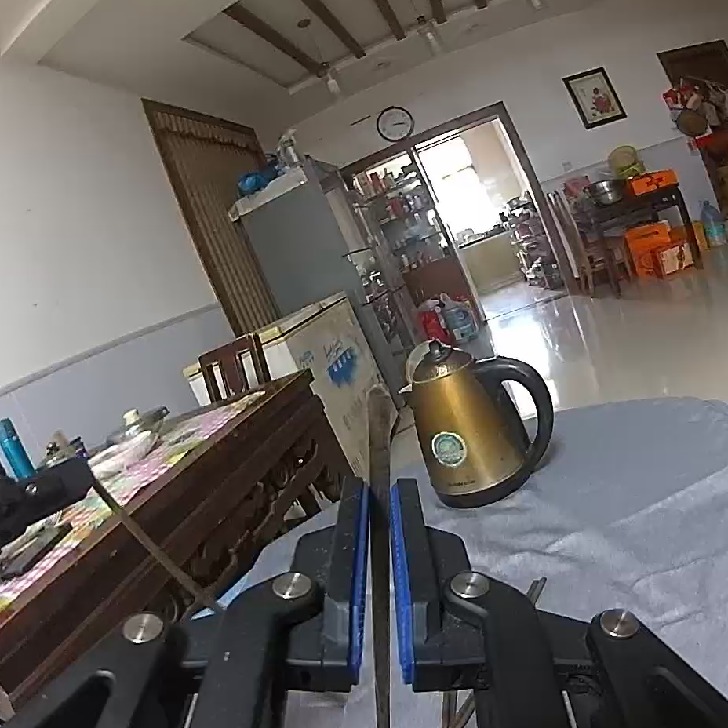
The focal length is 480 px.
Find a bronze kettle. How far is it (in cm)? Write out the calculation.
Pixel: (480, 453)
Endpoints: (467, 352), (506, 495)
Apparent span = √((506 − 467)² + (495 − 352)²) = 148 px
Actual span ≈ 20.9 cm
Distance from the camera = focal length × actual span ÷ apparent span = 480 × 20.9 ÷ 148 = 67.8 cm
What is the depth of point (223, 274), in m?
2.823
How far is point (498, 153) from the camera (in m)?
4.425
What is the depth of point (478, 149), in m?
4.461
